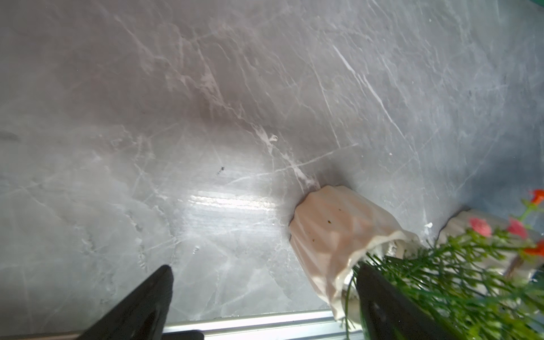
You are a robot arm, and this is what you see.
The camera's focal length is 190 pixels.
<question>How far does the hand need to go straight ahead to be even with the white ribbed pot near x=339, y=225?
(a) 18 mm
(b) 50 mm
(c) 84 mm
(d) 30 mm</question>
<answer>(b)</answer>
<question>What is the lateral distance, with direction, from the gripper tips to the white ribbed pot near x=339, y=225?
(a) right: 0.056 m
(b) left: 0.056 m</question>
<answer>(a)</answer>
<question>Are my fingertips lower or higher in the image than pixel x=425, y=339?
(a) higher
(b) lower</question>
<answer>(a)</answer>
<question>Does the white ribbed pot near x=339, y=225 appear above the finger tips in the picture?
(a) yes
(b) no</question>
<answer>(a)</answer>
